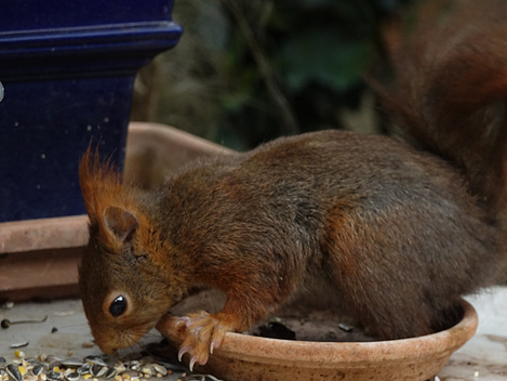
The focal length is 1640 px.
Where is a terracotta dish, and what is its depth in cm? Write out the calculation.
Position in the image: (331, 359)
Edges: (167, 338), (471, 336)
Span in pixels = √((471 - 167)² + (338 - 336)²) = 304 px
Real span ≈ 13.2 cm
Distance from the camera = focal length × real span / span in pixels = 1640 × 13.2 / 304 = 71.2 cm
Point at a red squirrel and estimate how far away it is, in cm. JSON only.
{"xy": [369, 197], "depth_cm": 72.9}
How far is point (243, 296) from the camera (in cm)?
72.5
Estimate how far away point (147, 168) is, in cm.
92.6
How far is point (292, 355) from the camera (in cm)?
69.6
